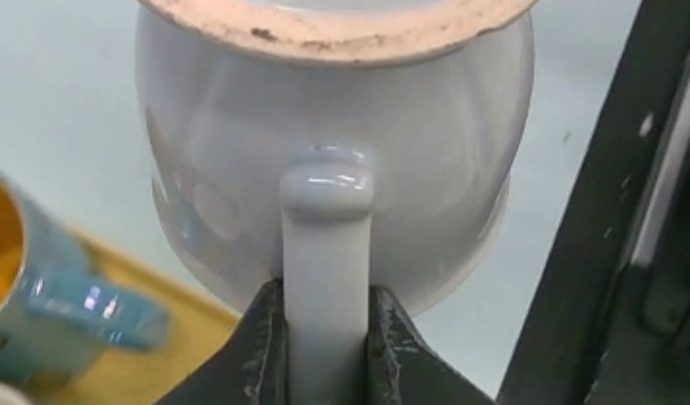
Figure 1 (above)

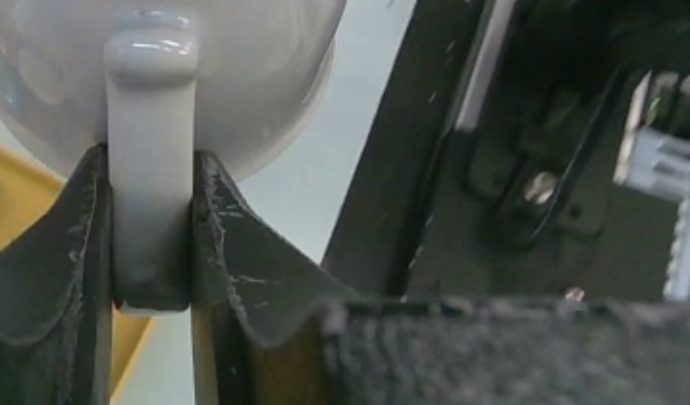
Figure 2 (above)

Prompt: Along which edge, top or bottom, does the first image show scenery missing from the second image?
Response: top

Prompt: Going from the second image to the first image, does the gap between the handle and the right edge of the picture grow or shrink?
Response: shrink

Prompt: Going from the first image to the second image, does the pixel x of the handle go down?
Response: yes

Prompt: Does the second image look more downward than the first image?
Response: yes

